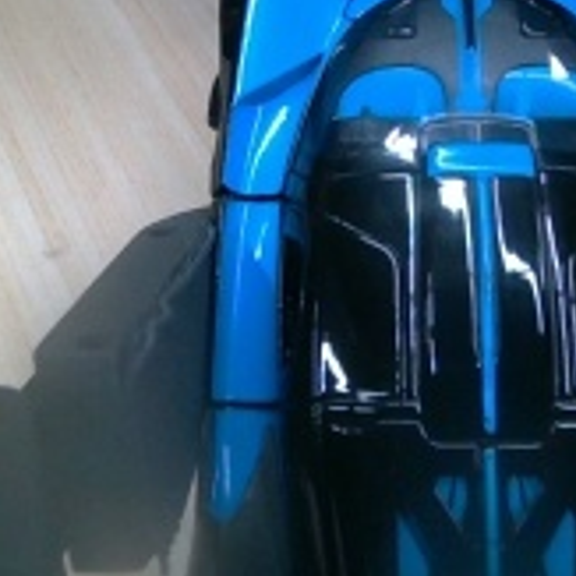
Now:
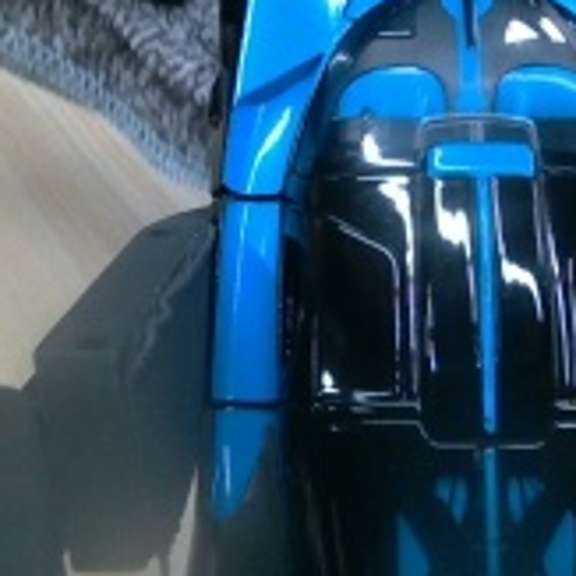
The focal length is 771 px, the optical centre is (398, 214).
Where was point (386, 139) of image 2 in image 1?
moved
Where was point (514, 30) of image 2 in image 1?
moved
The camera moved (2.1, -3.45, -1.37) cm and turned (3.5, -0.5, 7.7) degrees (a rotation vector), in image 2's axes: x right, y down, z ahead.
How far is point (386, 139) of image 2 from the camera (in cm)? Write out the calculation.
In image 1: it moved, so can't triangulate
Depth ≈ 8.3 cm
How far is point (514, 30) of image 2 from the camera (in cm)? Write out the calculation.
In image 1: it moved, so can't triangulate
Depth ≈ 8.7 cm
